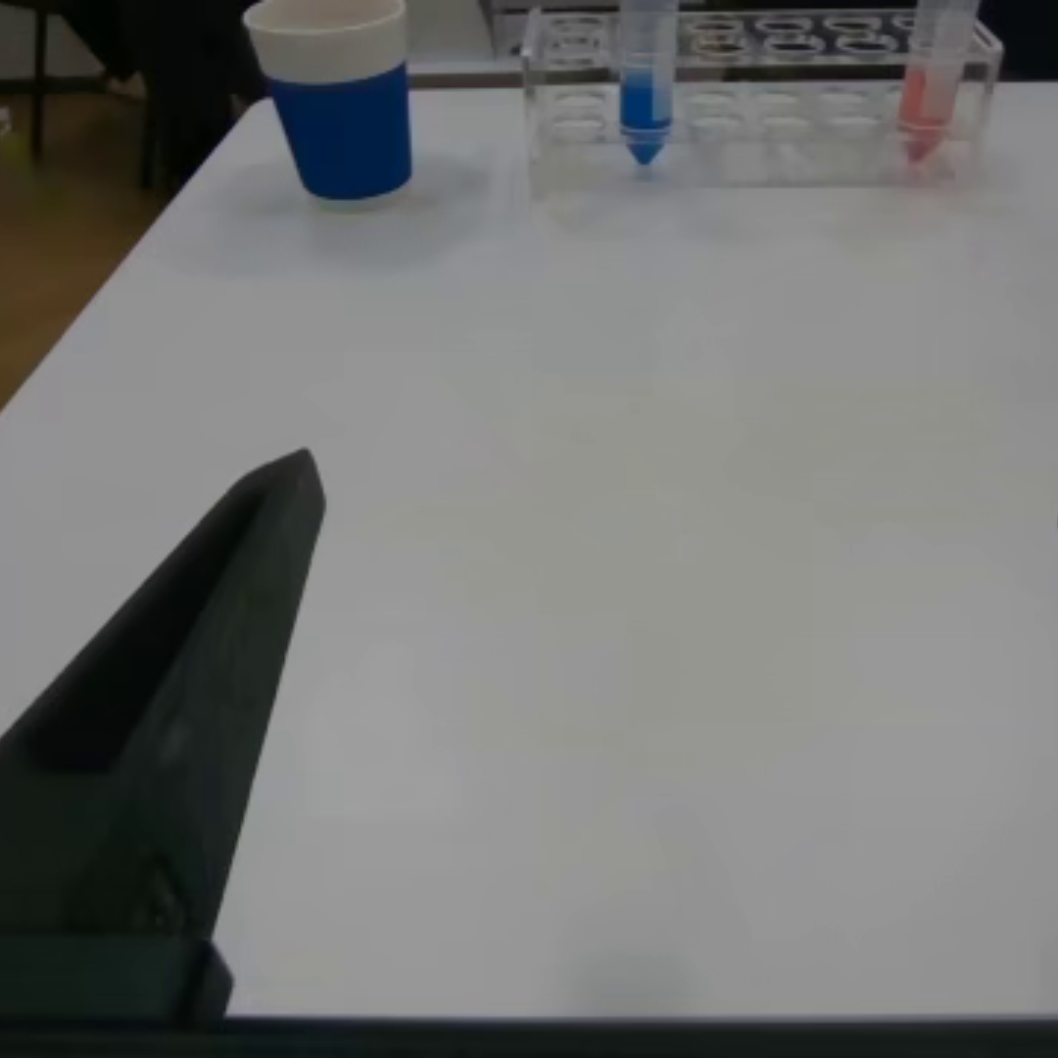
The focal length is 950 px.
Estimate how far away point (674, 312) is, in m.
0.420
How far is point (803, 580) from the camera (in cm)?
30.2
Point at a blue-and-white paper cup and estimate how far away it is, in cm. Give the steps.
Location: (354, 104)
Endpoints: (277, 102), (406, 98)
Size in the image = √((406 − 277)² + (102 − 98)²) = 129 px
True size ≈ 6.2 cm
Depth = focal length × true size / size in the image = 950 × 6.2 / 129 = 45.7 cm
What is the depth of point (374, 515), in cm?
32.7
